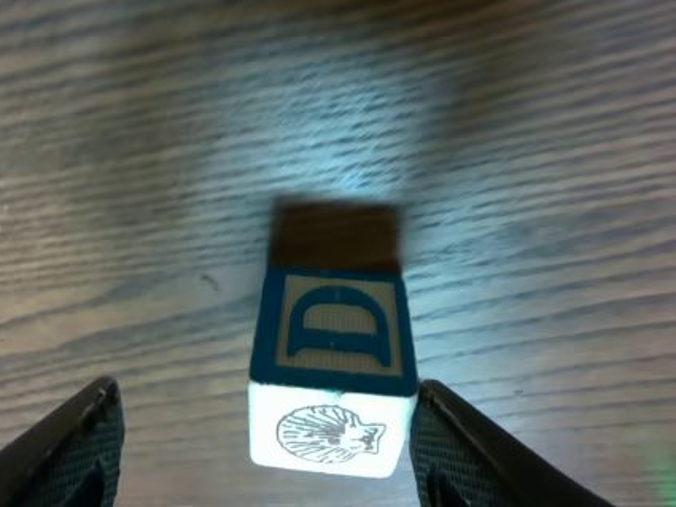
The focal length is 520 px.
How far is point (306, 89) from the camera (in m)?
0.086
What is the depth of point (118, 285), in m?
0.122
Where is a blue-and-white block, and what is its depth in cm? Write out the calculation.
Location: (334, 364)
Endpoints: (325, 472), (343, 271)
Size in the image = sqrt((343 - 325)^2 + (472 - 271)^2) = 202 px
Real size: about 3.9 cm
Depth = focal length * real size / size in the image = 520 * 3.9 / 202 = 10.0 cm
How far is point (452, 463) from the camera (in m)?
0.076
